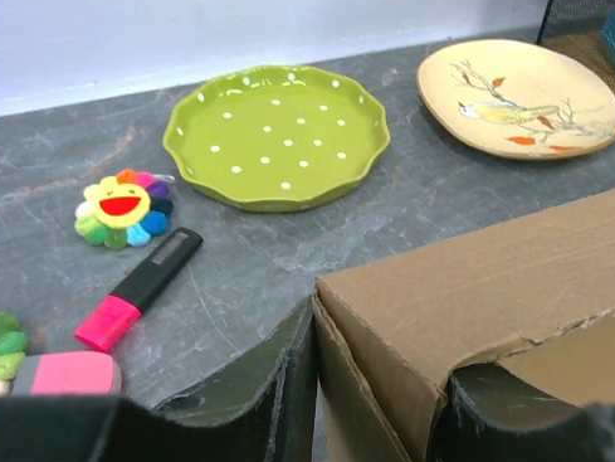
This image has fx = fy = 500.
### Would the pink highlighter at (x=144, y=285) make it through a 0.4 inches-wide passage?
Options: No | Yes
No

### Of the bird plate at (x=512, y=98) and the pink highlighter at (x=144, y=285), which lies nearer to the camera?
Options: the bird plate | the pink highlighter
the pink highlighter

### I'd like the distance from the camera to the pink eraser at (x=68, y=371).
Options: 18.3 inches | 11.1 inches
11.1 inches

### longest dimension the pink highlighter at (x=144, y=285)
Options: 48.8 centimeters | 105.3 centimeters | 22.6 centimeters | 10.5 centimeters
10.5 centimeters

